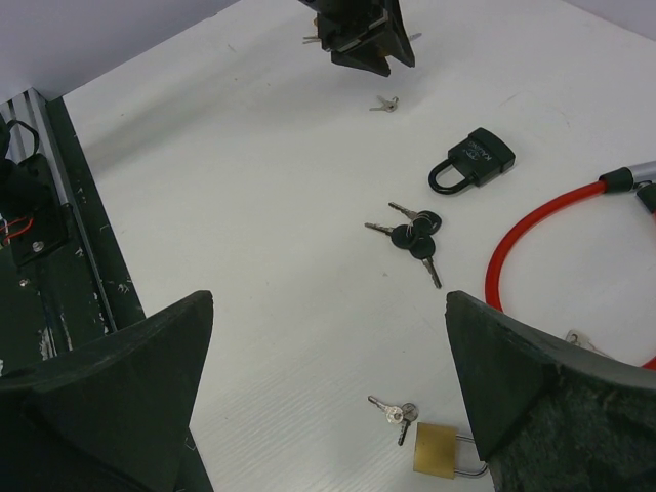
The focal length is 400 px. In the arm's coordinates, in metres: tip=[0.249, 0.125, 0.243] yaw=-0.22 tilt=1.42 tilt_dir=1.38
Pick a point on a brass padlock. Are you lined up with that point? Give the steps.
Brass padlock: pixel (436, 446)
Spot straight below the gripper: (381, 409)
Gap right in the picture ~ 0.042 m
Gap up in the picture ~ -0.031 m
Picture right, in the arm's axes = (cos(yaw), sin(yaw)) = (cos(-0.22), sin(-0.22)) = (0.976, -0.218)
Picture up, in the arm's axes = (-sin(yaw), cos(yaw)) = (0.218, 0.976)
Move = gap right * picture right + gap up * picture up = 0.042 * (0.976, -0.218) + (-0.031) * (0.218, 0.976) = (0.034, -0.039) m
Goal = tip + move = (0.249, 0.125) + (0.034, -0.039) = (0.283, 0.086) m
Distance to move = sqrt(0.034**2 + (-0.039)**2) = 0.052 m
Lined up (within 0.02 m)? 0.052 >= 0.02, so no
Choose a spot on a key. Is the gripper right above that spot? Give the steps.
Key: pixel (422, 250)
Spot straight below the gripper: (381, 409)
Gap right in the picture ~ 0.051 m
Gap up in the picture ~ 0.150 m
Picture right, in the arm's axes = (cos(yaw), sin(yaw)) = (cos(-0.22), sin(-0.22)) = (0.976, -0.218)
Picture up, in the arm's axes = (-sin(yaw), cos(yaw)) = (0.218, 0.976)
Move = gap right * picture right + gap up * picture up = 0.051 * (0.976, -0.218) + 0.150 * (0.218, 0.976) = (0.082, 0.135) m
Goal = tip + move = (0.249, 0.125) + (0.082, 0.135) = (0.331, 0.260) m
Distance to move = sqrt(0.082**2 + 0.135**2) = 0.158 m
Lined up (within 0.02 m)? 0.158 >= 0.02, so no
